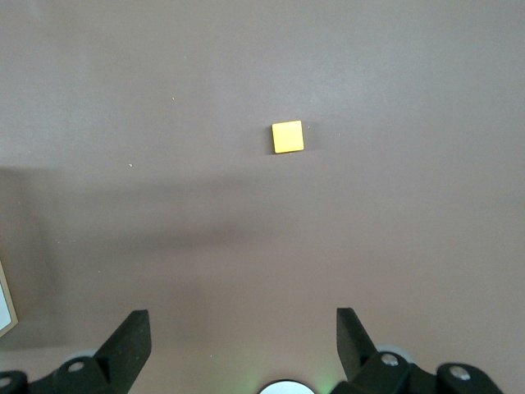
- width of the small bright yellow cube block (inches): 2.0
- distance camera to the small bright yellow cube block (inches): 21.9
